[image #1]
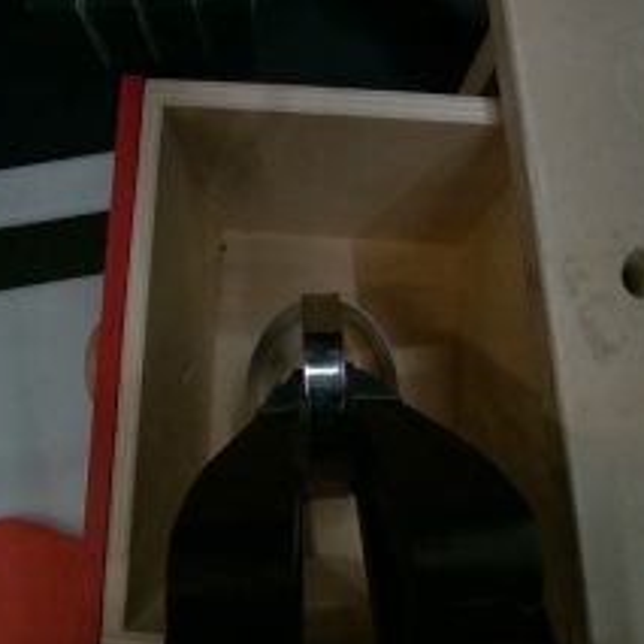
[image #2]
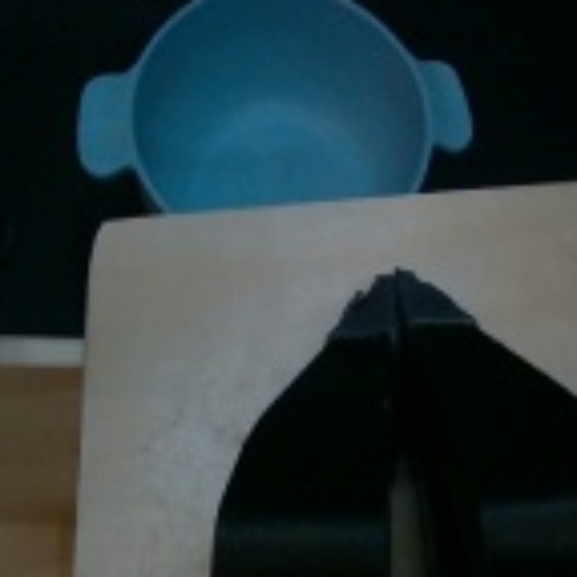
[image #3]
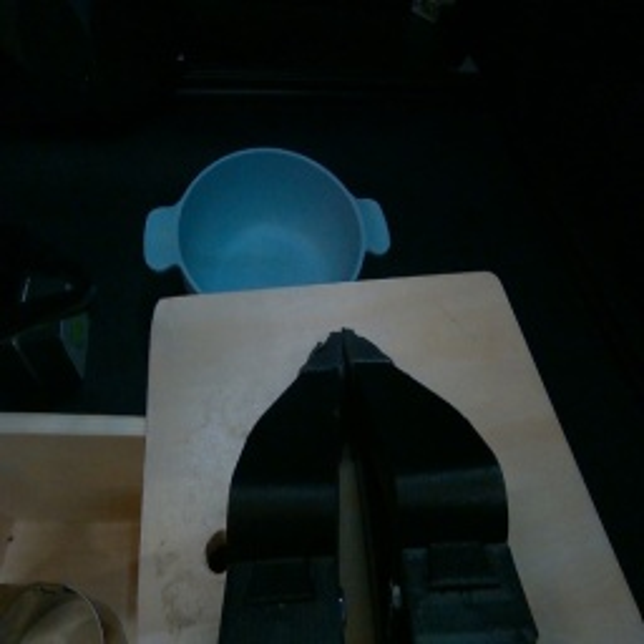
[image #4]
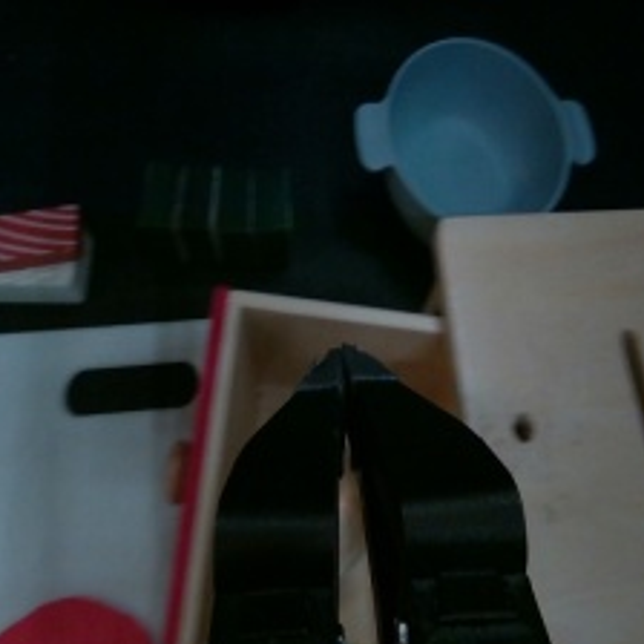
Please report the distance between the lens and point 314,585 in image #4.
71 mm
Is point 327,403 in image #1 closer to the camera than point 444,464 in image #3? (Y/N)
N
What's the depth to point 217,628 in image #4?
68 mm
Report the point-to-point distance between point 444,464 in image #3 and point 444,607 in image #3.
18 mm
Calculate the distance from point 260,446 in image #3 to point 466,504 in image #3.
41 mm
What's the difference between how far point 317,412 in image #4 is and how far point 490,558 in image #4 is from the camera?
29 mm
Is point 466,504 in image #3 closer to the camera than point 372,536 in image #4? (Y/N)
Y
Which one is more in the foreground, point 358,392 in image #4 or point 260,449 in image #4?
point 260,449 in image #4
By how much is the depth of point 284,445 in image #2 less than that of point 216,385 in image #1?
114 mm
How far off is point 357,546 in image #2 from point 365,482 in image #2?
8 mm
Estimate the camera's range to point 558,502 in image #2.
70 mm
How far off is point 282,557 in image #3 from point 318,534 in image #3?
7 mm
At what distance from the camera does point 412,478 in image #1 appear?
82 mm
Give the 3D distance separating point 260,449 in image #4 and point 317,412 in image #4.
18 mm
